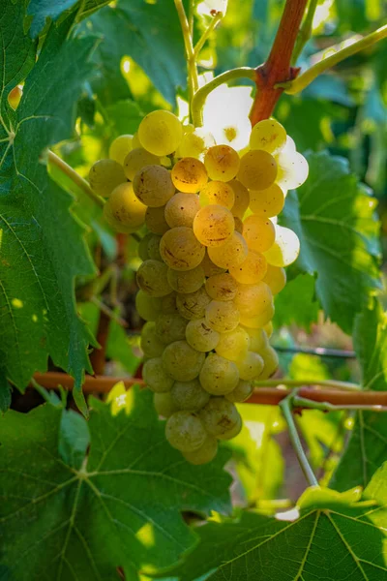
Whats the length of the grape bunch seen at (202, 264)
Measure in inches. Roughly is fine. Approximately 5 inches.
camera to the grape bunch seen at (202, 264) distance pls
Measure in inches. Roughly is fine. I'd estimate 16 inches.
